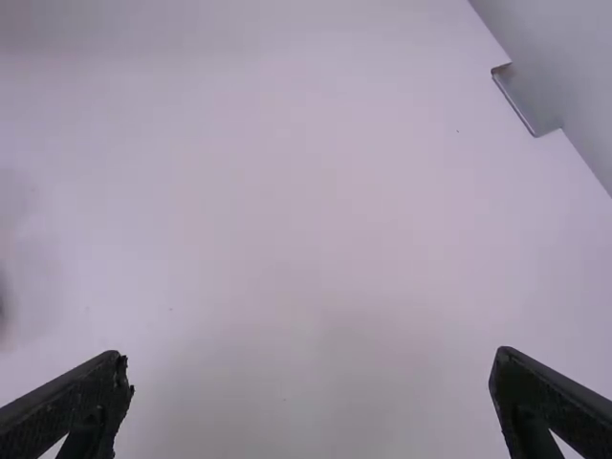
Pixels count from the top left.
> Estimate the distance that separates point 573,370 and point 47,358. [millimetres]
About 280 mm
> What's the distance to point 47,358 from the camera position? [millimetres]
About 162 mm
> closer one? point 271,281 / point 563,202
Point 271,281
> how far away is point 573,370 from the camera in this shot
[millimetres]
About 221 mm
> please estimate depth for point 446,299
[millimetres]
About 217 mm
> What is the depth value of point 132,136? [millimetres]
About 205 mm
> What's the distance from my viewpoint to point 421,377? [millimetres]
About 198 mm
